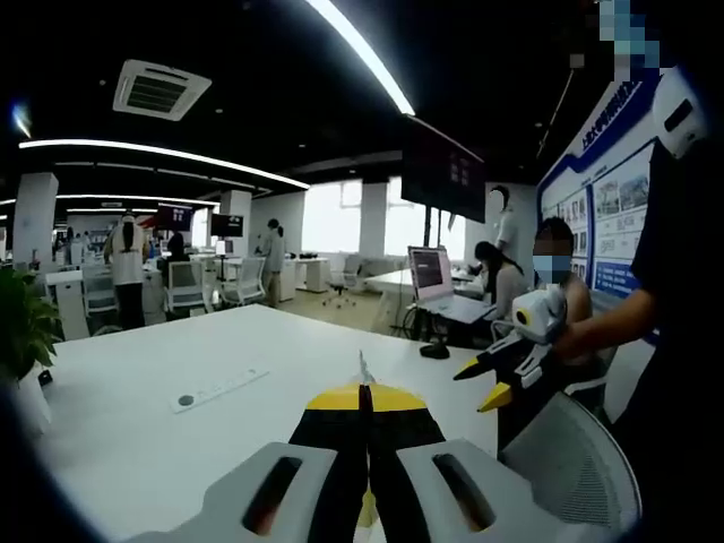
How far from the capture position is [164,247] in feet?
7.720

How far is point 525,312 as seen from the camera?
0.268 m

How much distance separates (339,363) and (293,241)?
5680mm

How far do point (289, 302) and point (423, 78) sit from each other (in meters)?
3.999

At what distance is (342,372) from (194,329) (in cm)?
62.3

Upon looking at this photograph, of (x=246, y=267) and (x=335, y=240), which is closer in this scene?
(x=246, y=267)

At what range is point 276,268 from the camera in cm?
358.8

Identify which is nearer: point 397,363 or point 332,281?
point 397,363

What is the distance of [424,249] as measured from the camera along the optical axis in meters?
1.023

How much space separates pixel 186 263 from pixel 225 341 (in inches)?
80.36

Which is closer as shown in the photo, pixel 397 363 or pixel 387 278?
pixel 397 363

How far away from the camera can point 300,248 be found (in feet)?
19.270

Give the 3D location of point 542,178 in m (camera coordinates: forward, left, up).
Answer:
(3.110, -3.075, 1.627)

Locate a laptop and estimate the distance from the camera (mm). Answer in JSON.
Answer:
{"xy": [433, 275], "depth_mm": 1036}

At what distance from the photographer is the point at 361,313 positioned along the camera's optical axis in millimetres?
3728

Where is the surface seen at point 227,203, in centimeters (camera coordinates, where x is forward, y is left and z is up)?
(553.8, 375.9, 185.4)

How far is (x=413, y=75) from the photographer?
170.9 cm

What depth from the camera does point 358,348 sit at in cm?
76.7
